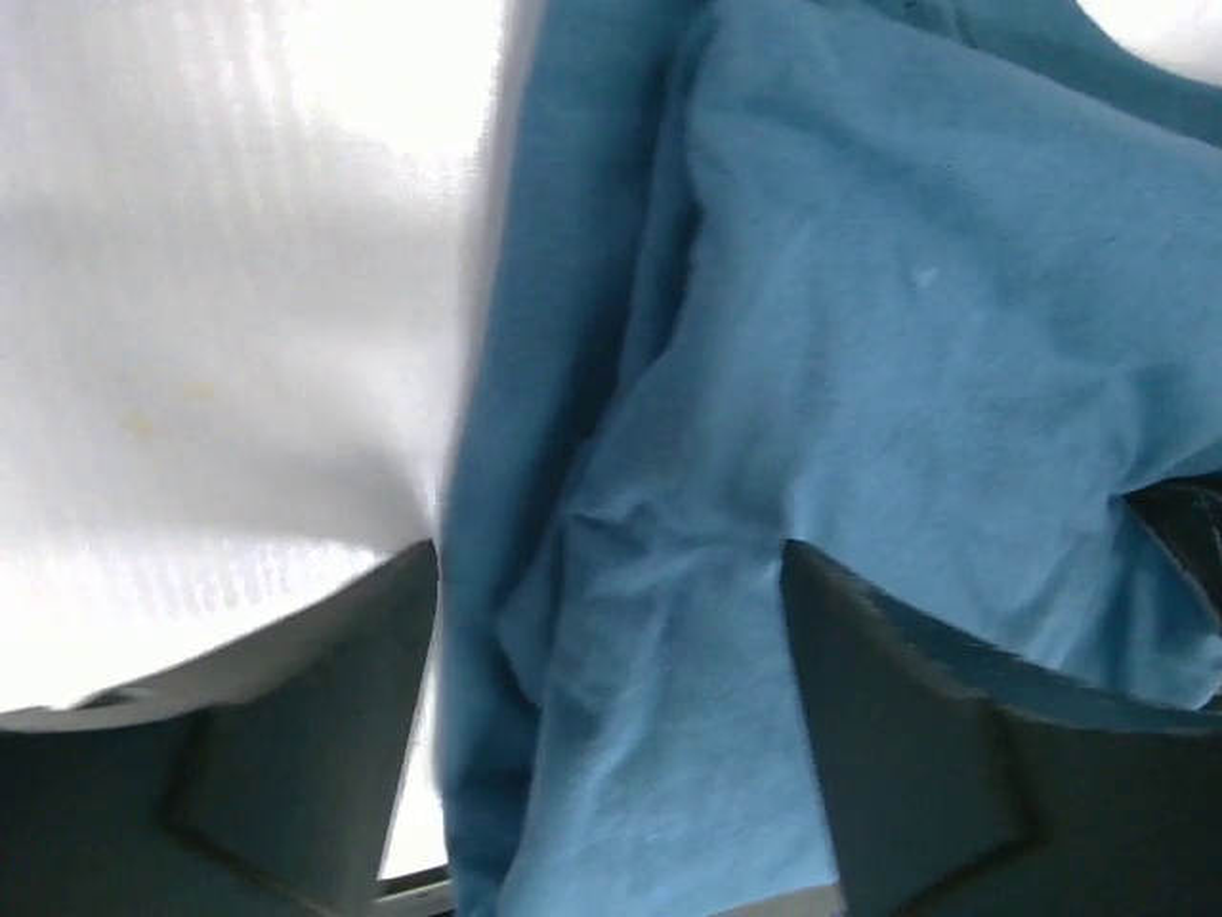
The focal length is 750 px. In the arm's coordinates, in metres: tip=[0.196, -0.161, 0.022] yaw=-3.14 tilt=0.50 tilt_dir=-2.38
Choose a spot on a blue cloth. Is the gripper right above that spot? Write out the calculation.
Blue cloth: pixel (860, 281)
Spot straight below the gripper: (604, 560)
Error right in the image ≈ 0.050 m
Error up in the image ≈ 0.051 m
Image right, in the arm's axes = (cos(yaw), sin(yaw)) = (cos(-3.14), sin(-3.14)) = (-1.000, -0.002)
Image up, in the arm's axes = (-sin(yaw), cos(yaw)) = (0.002, -1.000)
Move = error right × image right + error up × image up = 0.050 × (-1.000, -0.002) + 0.051 × (0.002, -1.000) = (-0.050, -0.051) m
Target = tip + move = (0.196, -0.161) + (-0.050, -0.051) = (0.146, -0.212) m
Distance to move = √((-0.050)² + (-0.051)²) = 0.071 m
Lined up (within 0.02 m)? 0.071 ≥ 0.02, so no
